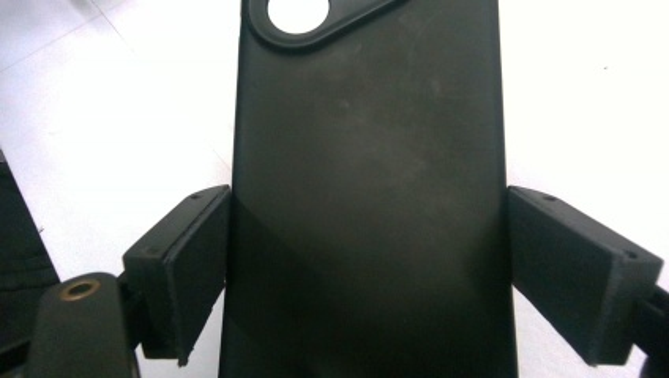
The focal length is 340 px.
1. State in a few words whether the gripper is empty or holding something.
Holding something between its jaws
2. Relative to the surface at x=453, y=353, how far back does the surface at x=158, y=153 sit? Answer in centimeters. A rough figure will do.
14 cm
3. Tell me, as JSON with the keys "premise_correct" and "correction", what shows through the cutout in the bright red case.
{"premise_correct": false, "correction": "The case is black or very dark, not bright red; the white background shows through its cutout."}
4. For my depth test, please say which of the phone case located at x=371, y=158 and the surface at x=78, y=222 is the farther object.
The surface at x=78, y=222
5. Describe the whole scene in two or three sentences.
A dark, flat, rectangular object that looks like a phone case, with a cutout near its top, sits between the two black jaws of a gripper. Behind it is a bright, mostly white surface with faint lines at the upper left. Something dark is partly visible at the left edge.
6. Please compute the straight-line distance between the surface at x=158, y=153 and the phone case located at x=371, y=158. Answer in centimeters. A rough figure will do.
18 cm
